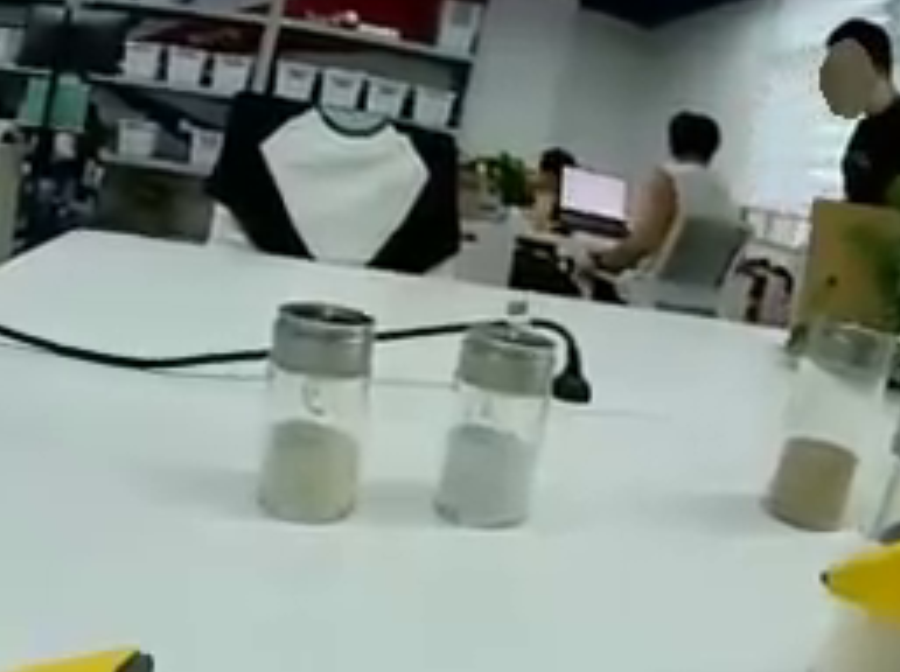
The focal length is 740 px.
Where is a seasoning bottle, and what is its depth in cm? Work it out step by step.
Position in the image: (316, 351)
Edge pixels: (272, 409), (367, 418)
Size in the image = sqrt((367 - 272)^2 + (418 - 409)^2) = 95 px
Physical size: about 4.0 cm
Distance from the camera = focal length * physical size / size in the image = 740 * 4.0 / 95 = 31.2 cm
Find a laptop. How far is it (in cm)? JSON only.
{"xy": [590, 204], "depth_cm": 335.4}
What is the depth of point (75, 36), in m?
2.774
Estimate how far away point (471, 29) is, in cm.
468.5
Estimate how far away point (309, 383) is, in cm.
28.8
